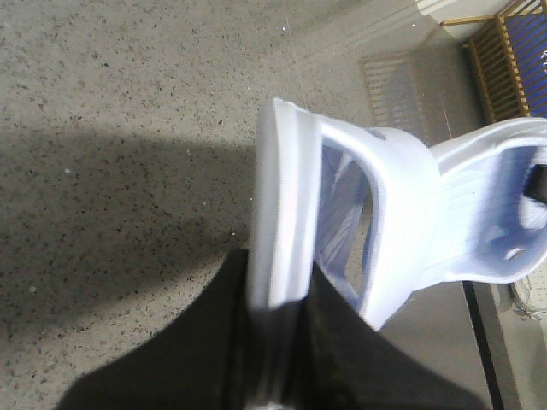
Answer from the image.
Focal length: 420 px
How much distance separates the camera from the spot at [520, 69], in inches? 49.3in.
How much distance separates the camera from the spot at [150, 187], in inches? 11.5in.
How much distance separates the camera from the spot at [379, 387], in inches? 2.4in.
How much distance separates the camera from the spot at [49, 186], in inches? 9.4in.
How much distance separates the camera from the spot at [218, 322], in inches? 3.1in.
How much distance separates the camera from the spot at [132, 360], in inches? 2.5in.
